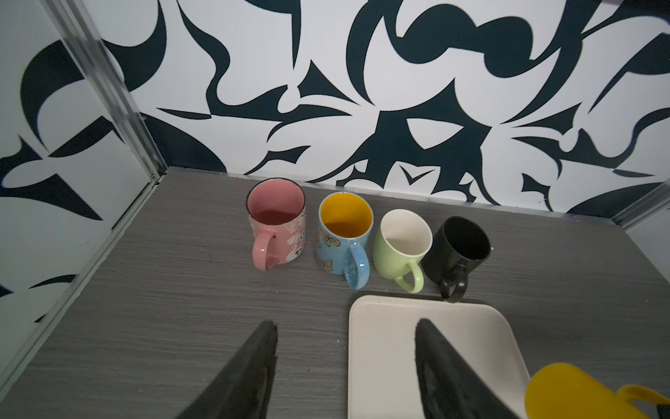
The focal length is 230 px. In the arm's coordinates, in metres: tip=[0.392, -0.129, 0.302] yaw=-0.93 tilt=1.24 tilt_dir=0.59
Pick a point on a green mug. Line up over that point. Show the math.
Green mug: at (403, 224)
Where the gripper would land: (310, 410)
Error right in the image ~ 0.138 m
Error up in the image ~ 0.227 m
Image right, in the arm's axes = (cos(yaw), sin(yaw)) = (cos(-0.93), sin(-0.93)) = (0.598, -0.802)
Image up, in the arm's axes = (-sin(yaw), cos(yaw)) = (0.802, 0.598)
Move = error right * image right + error up * image up = 0.138 * (0.598, -0.802) + 0.227 * (0.802, 0.598) = (0.265, 0.025) m
Target = tip + move = (0.392, -0.129) + (0.265, 0.025) = (0.657, -0.104) m
Length of the move = sqrt(0.265**2 + 0.025**2) = 0.266 m
Lined up before moving (within 0.02 m)? 0.266 >= 0.02, so no
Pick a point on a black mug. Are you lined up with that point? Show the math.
Black mug: at (457, 233)
Where the gripper would land: (310, 410)
Error right in the image ~ 0.246 m
Error up in the image ~ 0.229 m
Image right, in the arm's axes = (cos(yaw), sin(yaw)) = (cos(-0.93), sin(-0.93)) = (0.598, -0.802)
Image up, in the arm's axes = (-sin(yaw), cos(yaw)) = (0.802, 0.598)
Move = error right * image right + error up * image up = 0.246 * (0.598, -0.802) + 0.229 * (0.802, 0.598) = (0.331, -0.060) m
Target = tip + move = (0.392, -0.129) + (0.331, -0.060) = (0.723, -0.189) m
Length of the move = sqrt(0.331**2 + (-0.060)**2) = 0.336 m
Lined up (within 0.02 m)? 0.336 >= 0.02, so no
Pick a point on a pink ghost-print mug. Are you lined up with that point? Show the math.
Pink ghost-print mug: at (275, 199)
Where the gripper would land: (310, 410)
Error right in the image ~ -0.084 m
Error up in the image ~ 0.246 m
Image right, in the arm's axes = (cos(yaw), sin(yaw)) = (cos(-0.93), sin(-0.93)) = (0.598, -0.802)
Image up, in the arm's axes = (-sin(yaw), cos(yaw)) = (0.802, 0.598)
Move = error right * image right + error up * image up = -0.084 * (0.598, -0.802) + 0.246 * (0.802, 0.598) = (0.147, 0.214) m
Target = tip + move = (0.392, -0.129) + (0.147, 0.214) = (0.539, 0.085) m
Length of the move = sqrt(0.147**2 + 0.214**2) = 0.260 m
Lined up (within 0.02 m)? 0.260 >= 0.02, so no
